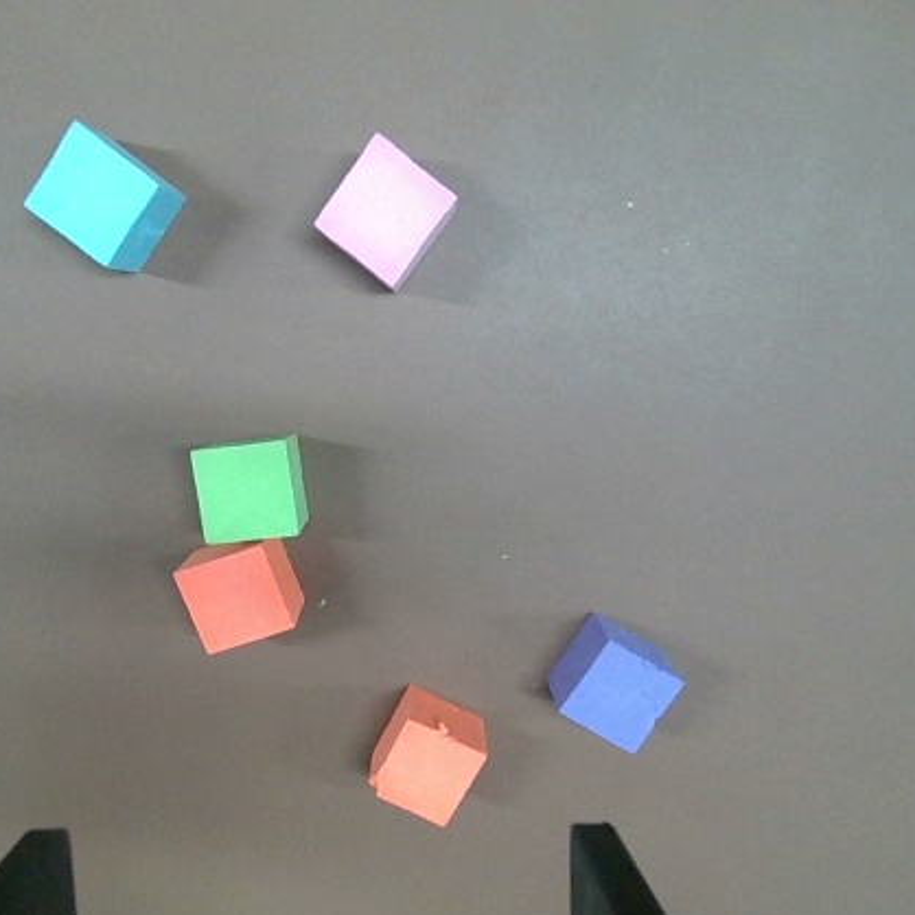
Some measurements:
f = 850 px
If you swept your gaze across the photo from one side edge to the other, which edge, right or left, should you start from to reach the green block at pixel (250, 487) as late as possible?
Right
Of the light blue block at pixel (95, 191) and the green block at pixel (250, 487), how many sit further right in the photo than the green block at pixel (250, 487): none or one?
None
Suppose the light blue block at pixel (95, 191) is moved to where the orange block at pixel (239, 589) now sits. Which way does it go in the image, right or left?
Right
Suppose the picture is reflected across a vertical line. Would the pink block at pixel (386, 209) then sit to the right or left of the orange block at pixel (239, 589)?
Left
